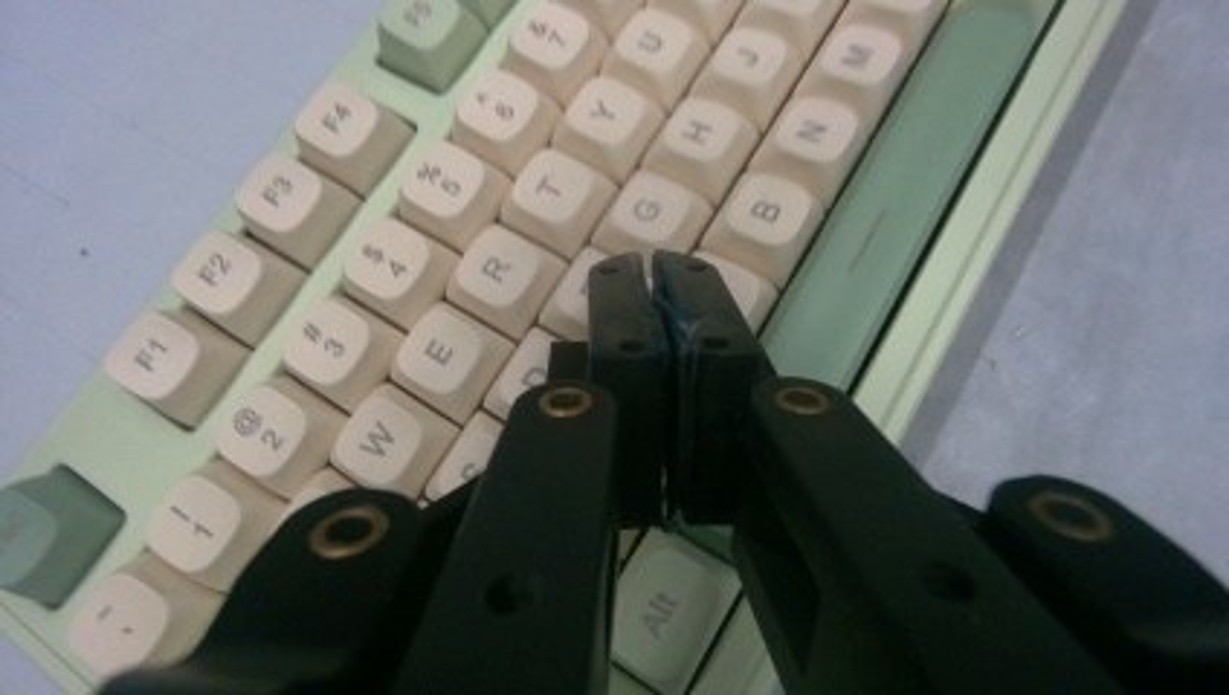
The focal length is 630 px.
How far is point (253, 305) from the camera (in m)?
0.120
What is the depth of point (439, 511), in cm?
6.9
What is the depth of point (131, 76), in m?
0.196
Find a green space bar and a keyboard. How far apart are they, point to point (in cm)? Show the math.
Green space bar: pixel (833, 308), depth ≈ 10.8 cm
Keyboard: pixel (795, 137), depth ≈ 11.7 cm
Offset across the image ≈ 3.3 cm
Depth offset = 11.7 - 10.8 = 0.9 cm
Total distance = √(offset across the image² + depth offset²) = √(3.3² + 0.9²) = 3.4 cm
